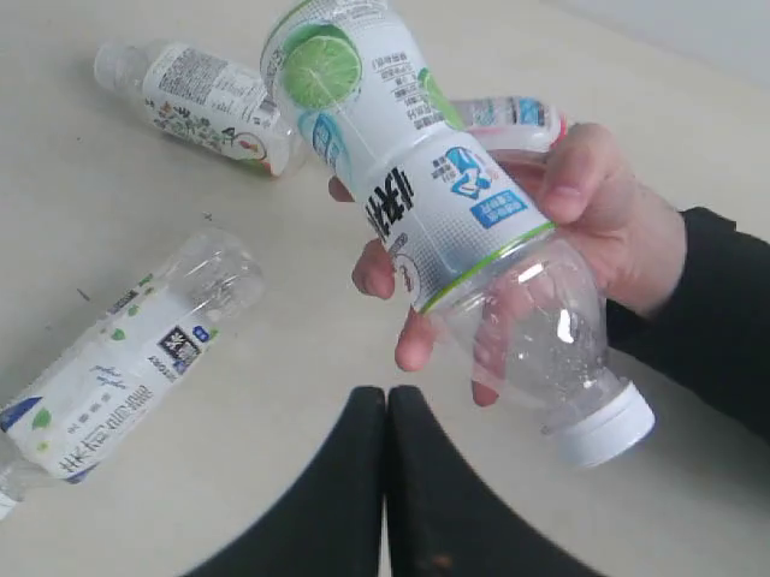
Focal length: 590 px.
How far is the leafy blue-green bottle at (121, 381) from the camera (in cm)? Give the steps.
Actual size ~ 6.1 cm
Endpoints: (80, 338), (149, 411)
Apparent size = sqrt((149 - 80)**2 + (411 - 338)**2) = 100 px
Depth = focal length * actual size / apparent size = 590 * 6.1 / 100 = 36.0 cm
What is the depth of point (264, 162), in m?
0.474
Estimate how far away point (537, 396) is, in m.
0.194
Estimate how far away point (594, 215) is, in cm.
24.1
